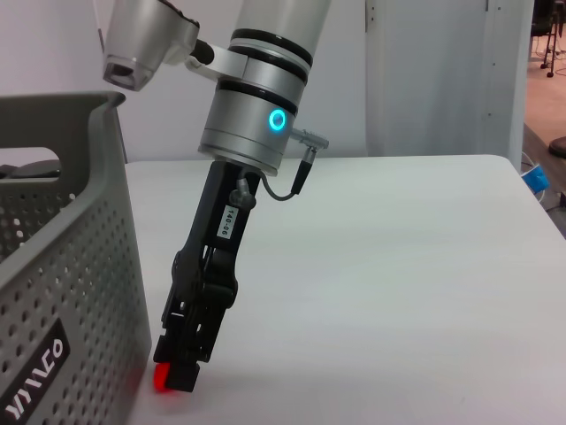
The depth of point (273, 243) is 0.572 m.
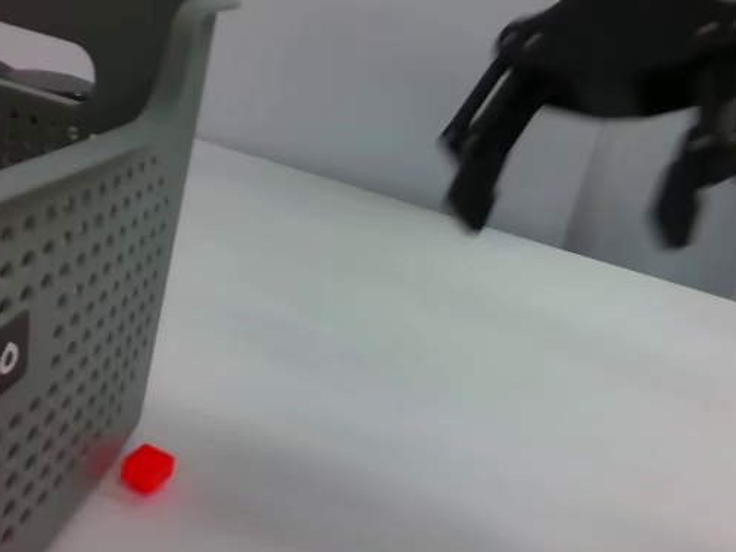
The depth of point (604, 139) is 0.825 m.
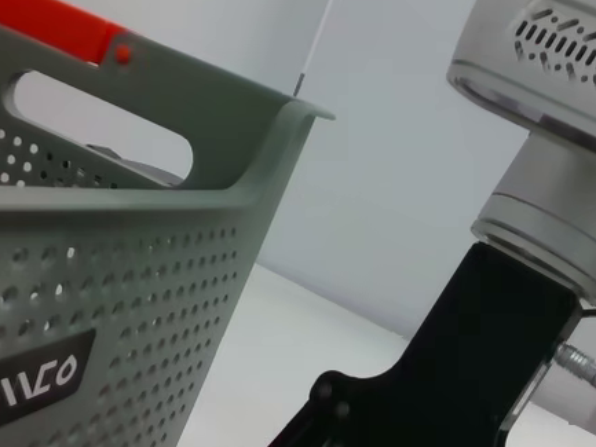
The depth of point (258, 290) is 0.791 m.
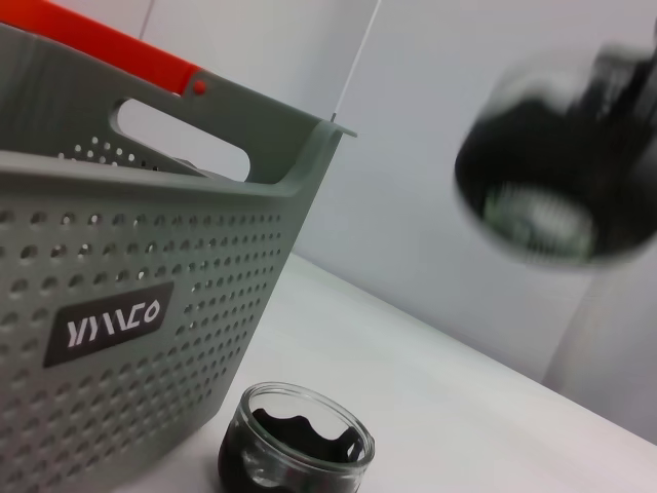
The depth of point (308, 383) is 0.493 m.
